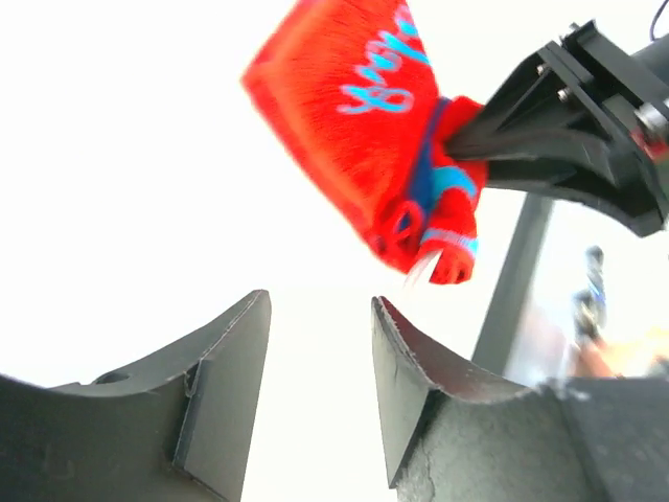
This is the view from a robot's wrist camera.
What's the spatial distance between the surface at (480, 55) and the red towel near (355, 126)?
That's roughly 204mm.

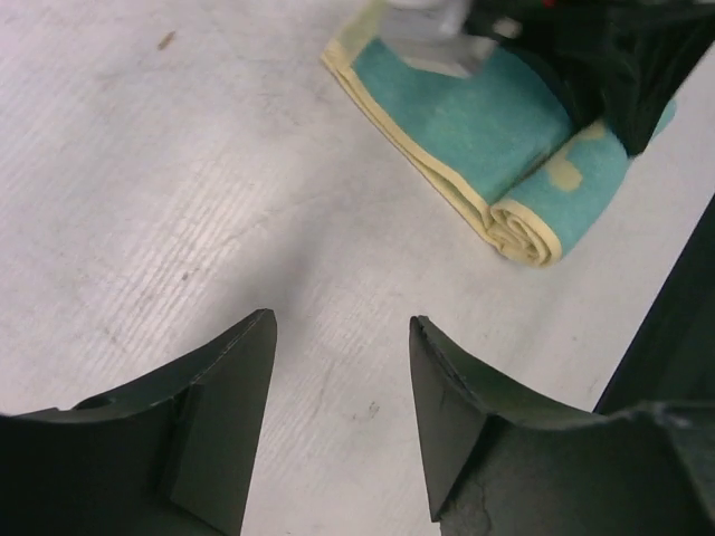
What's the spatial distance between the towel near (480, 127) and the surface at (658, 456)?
That's roughly 254mm.

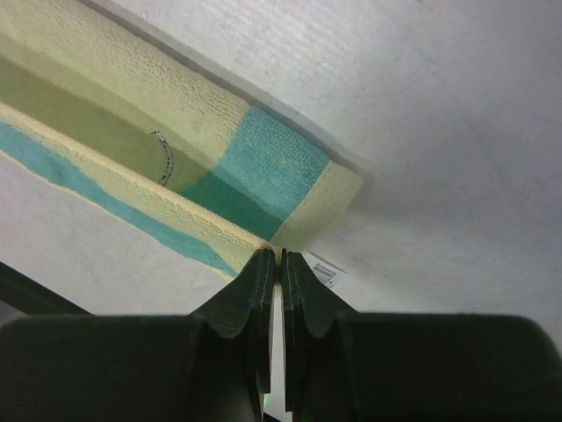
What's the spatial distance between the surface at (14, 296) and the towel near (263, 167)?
That's roughly 457mm.

